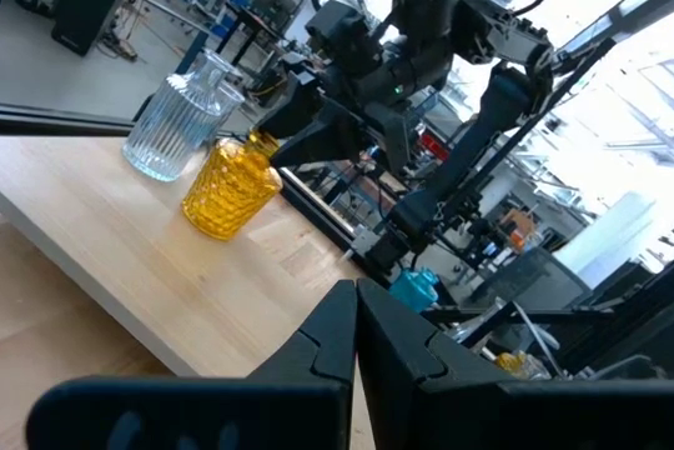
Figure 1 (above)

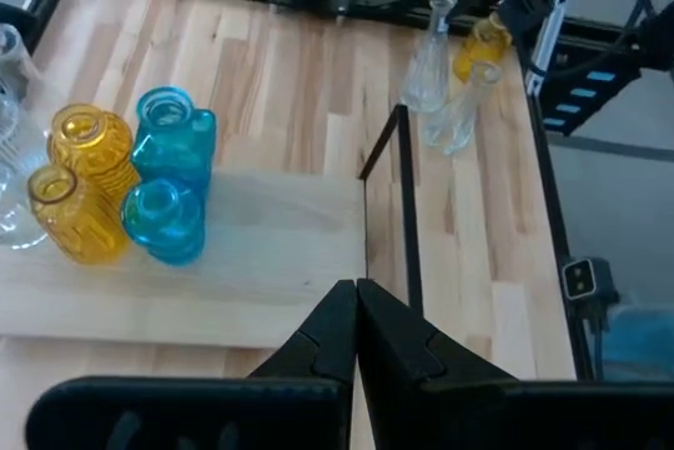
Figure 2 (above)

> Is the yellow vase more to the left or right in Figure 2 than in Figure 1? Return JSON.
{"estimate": "left"}
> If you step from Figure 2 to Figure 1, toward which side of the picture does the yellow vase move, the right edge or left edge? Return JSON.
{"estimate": "right edge"}
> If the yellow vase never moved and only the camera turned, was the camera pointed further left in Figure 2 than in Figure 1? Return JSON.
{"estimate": "no"}
